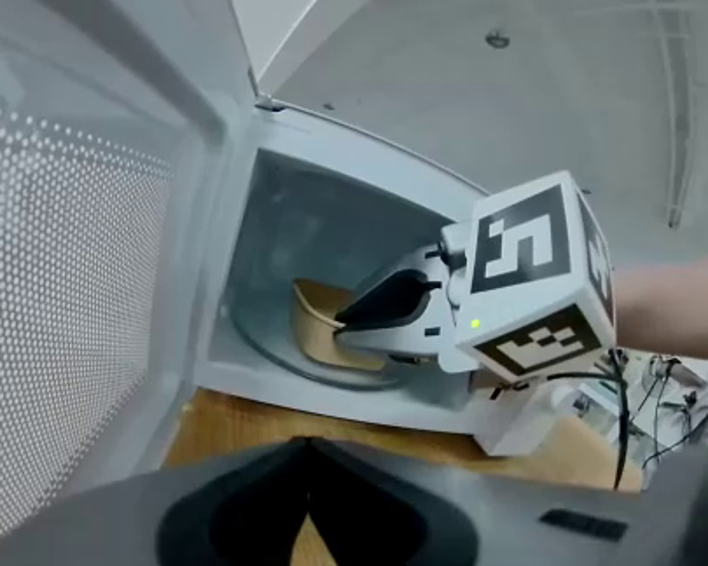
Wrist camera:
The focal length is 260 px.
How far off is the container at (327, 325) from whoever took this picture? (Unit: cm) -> 23.4
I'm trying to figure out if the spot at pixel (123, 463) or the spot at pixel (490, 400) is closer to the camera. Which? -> spot at pixel (123, 463)
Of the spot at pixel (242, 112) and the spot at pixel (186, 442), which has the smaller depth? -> spot at pixel (242, 112)
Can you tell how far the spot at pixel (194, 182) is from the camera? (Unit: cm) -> 10.9
